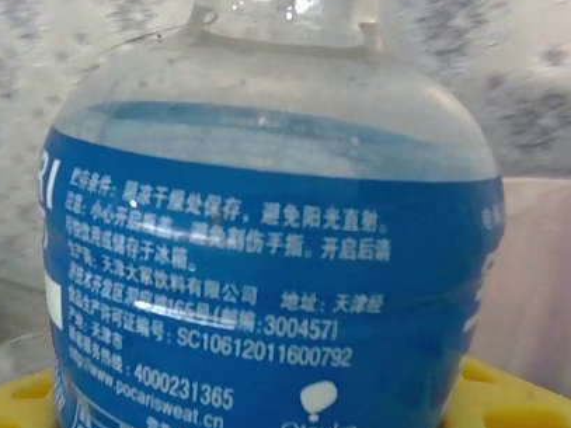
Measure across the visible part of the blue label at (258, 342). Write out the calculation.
Actual span ≈ 4.9 cm
Opposite edges: (53, 320), (457, 364)
Span in pixels = √((457 − 53)² + (364 − 320)²) = 406 px
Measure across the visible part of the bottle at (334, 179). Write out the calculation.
Actual span ≈ 5.8 cm
Opposite edges: (38, 179), (500, 179)
Span in pixels = 500 − 38 = 462 px
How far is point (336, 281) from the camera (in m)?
0.054
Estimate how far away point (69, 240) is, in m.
0.063
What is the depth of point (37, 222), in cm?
66.7
